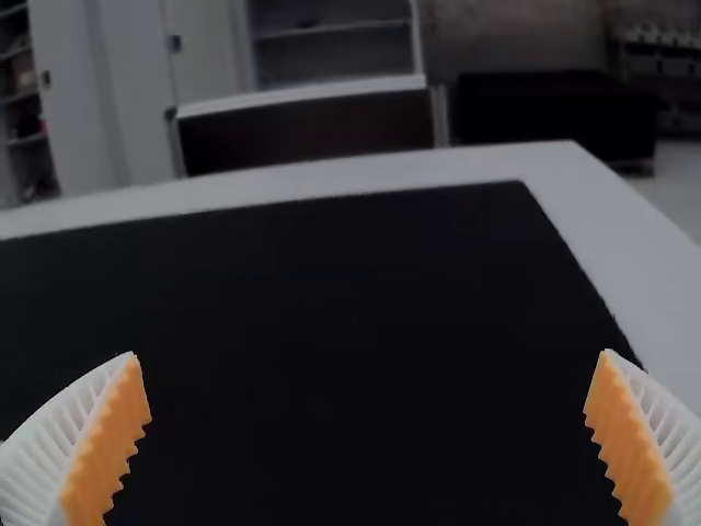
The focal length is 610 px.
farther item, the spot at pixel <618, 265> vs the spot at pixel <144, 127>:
The spot at pixel <144, 127>.
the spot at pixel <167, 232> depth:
81.8 centimeters.
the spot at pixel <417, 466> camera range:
36.8 centimeters.
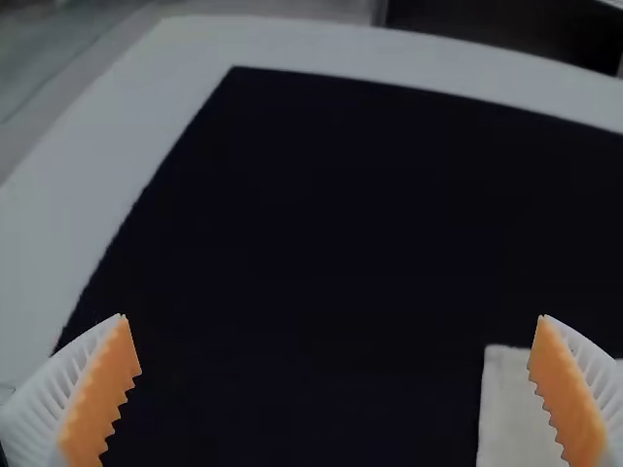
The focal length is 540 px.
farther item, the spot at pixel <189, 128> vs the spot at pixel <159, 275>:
The spot at pixel <189, 128>.
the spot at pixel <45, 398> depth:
8.8 centimeters.
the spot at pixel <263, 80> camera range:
68.8 centimeters.
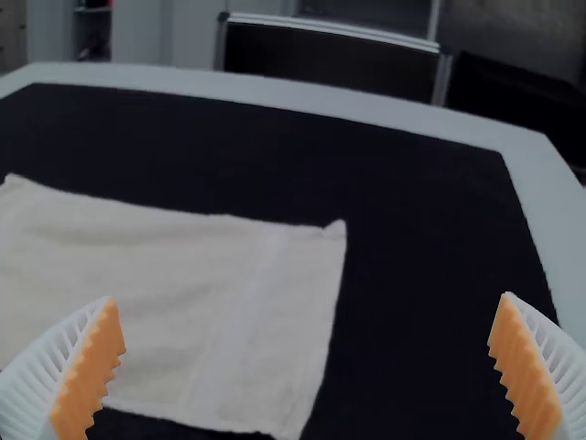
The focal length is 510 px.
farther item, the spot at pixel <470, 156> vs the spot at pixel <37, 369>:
The spot at pixel <470, 156>.
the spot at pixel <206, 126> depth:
76.7 centimeters.
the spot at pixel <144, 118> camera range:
77.6 centimeters.
